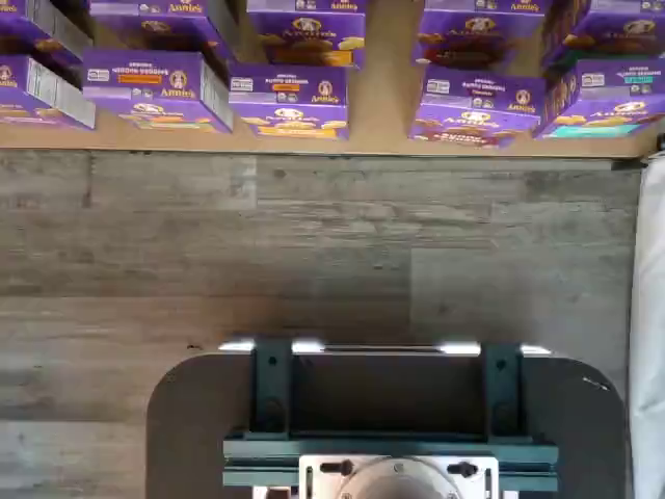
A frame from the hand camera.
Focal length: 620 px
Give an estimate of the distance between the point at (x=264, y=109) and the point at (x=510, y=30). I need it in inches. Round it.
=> 13 inches
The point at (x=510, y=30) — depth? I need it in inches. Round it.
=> 31 inches
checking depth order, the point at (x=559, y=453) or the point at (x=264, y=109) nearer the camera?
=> the point at (x=559, y=453)
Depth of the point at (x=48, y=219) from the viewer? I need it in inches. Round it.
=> 40 inches
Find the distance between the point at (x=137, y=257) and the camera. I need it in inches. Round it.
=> 40 inches
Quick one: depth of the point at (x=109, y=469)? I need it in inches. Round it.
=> 40 inches
